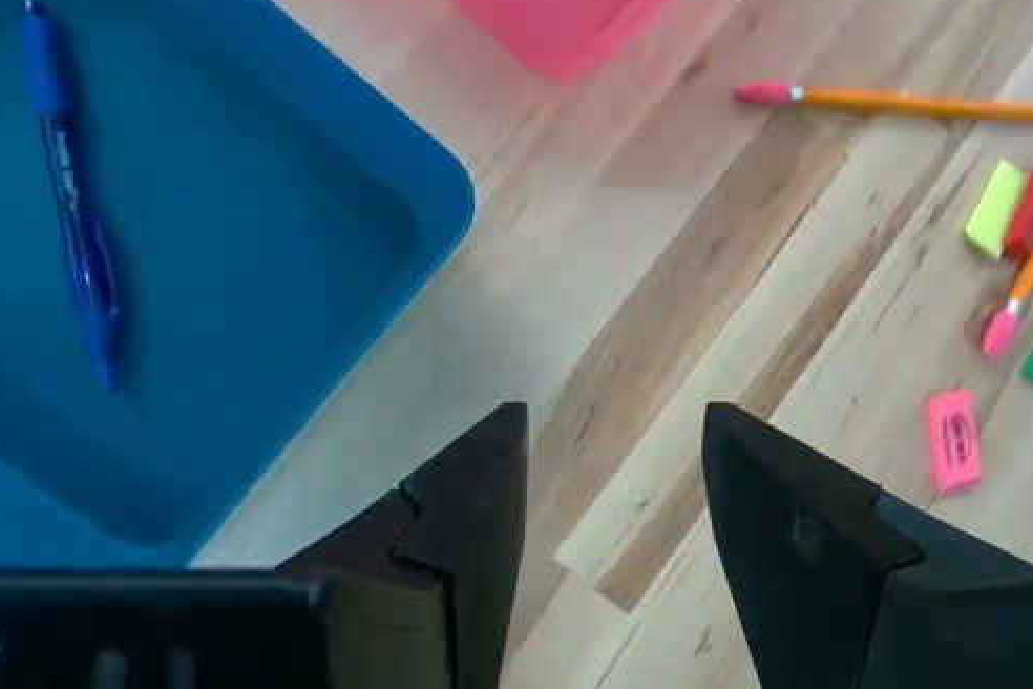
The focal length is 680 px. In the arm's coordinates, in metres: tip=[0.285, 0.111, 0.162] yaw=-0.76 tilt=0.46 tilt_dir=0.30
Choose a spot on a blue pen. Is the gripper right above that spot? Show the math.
Blue pen: at (74, 188)
Going straight down, the gripper lands at: (488, 387)
Error right in the image ≈ -0.151 m
Error up in the image ≈ 0.073 m
Image right, in the arm's axes = (cos(yaw), sin(yaw)) = (cos(-0.76), sin(-0.76)) = (0.725, -0.689)
Image up, in the arm's axes = (-sin(yaw), cos(yaw)) = (0.689, 0.725)
Move = error right × image right + error up × image up = -0.151 × (0.725, -0.689) + 0.073 × (0.689, 0.725) = (-0.059, 0.157) m
Target = tip + move = (0.285, 0.111) + (-0.059, 0.157) = (0.226, 0.268) m
Distance to move = √((-0.059)² + 0.157²) = 0.168 m
Lined up (within 0.02 m)? 0.168 ≥ 0.02, so no
